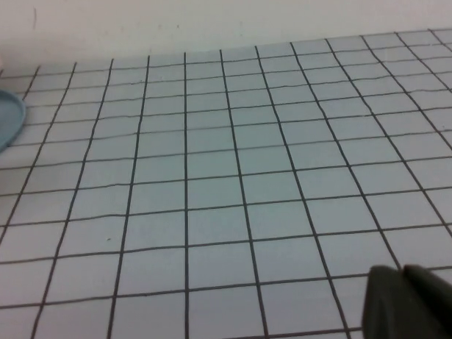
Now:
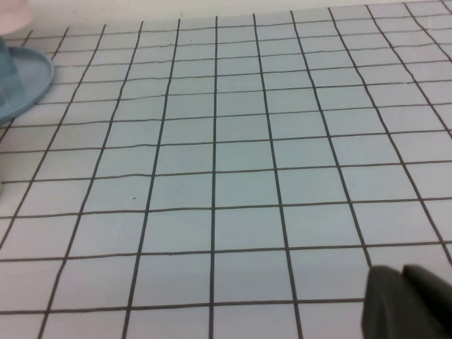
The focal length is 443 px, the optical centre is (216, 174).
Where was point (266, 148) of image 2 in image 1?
[235, 184]
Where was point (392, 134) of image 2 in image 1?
[352, 167]
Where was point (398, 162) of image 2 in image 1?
[359, 193]
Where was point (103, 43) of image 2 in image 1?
[74, 81]
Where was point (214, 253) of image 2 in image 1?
[189, 291]
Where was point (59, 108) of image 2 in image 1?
[32, 149]
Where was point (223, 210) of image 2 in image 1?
[196, 248]
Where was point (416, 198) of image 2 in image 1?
[376, 228]
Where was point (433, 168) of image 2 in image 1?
[391, 199]
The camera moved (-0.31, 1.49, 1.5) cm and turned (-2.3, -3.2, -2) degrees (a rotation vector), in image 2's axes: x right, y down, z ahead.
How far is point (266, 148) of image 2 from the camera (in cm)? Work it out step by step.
Same point in image 1: (235, 184)
Lens distortion: small
Without the rotation = (235, 184) rotated by (2.3, 3.2, 2) degrees = (260, 167)
Disparity in y = 167 - 148 = 19 px
Pixels from centre = 167 - 174 = -7 px
Depth = (focal length · move down - pixels from centre · move ahead) / disparity = (443 · 1.49 - (-7) · 1.5) / 19 = (660.07 - (-10.5)) / 19 = 670.57 / 19 = 35.3 cm
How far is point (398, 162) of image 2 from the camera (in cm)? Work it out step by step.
Same point in image 1: (359, 193)
Lens distortion: small
Without the rotation = (359, 193) rotated by (2.3, 3.2, 2) degrees = (386, 181)
Disparity in y = 181 - 162 = 19 px
Pixels from centre = 181 - 174 = 7 px
Depth = (focal length · move down - pixels from centre · move ahead) / disparity = (443 · 1.49 - 7 · 1.5) / 19 = (660.07 - 10.5) / 19 = 649.57 / 19 = 34.2 cm
